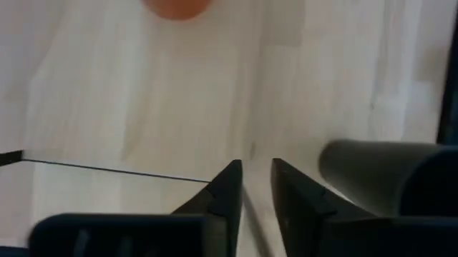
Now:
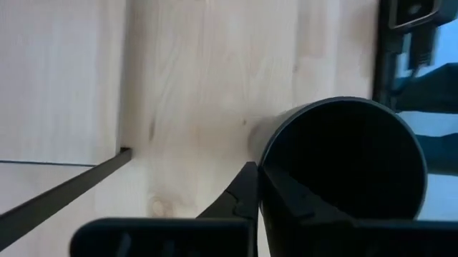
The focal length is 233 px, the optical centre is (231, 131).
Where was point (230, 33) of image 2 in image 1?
[318, 77]
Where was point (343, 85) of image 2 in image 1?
[413, 121]
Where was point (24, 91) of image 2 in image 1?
[168, 122]
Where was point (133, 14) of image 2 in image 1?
[244, 61]
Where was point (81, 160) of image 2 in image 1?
[201, 177]
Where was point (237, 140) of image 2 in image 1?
[318, 165]
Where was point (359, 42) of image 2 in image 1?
[430, 83]
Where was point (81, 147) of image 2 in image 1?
[203, 166]
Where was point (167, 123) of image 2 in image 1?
[264, 148]
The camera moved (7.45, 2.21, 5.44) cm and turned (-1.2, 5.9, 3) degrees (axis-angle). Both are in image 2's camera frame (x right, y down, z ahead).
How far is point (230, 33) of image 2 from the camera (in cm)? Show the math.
In image 1: (318, 77)
Lens distortion: small
Corrected for the turn = (318, 77) rotated by (1.2, -5.9, -3) degrees = (289, 70)
Disparity in x = 289 - 230 = 59 px
Pixels from centre = 289 - 231 = 58 px
Depth = (focal length * move right - pixels from centre * move ahead) / disparity = (233 * 7.45 - 58 * 5.44) / 59 = (1735.85 - 315.52) / 59 = 1420.33 / 59 = 24.1 cm
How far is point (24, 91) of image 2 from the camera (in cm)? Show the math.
In image 1: (168, 122)
Lens distortion: small
Corrected for the turn = (168, 122) rotated by (1.2, -5.9, -3) degrees = (141, 121)
Disparity in x = 141 - 24 = 117 px
Pixels from centre = 141 - 231 = -90 px
Depth = (focal length * move right - pixels from centre * move ahead) / disparity = (233 * 7.45 - (-90) * 5.44) / 117 = (1735.85 - (-489.6)) / 117 = 2225.45 / 117 = 19.0 cm
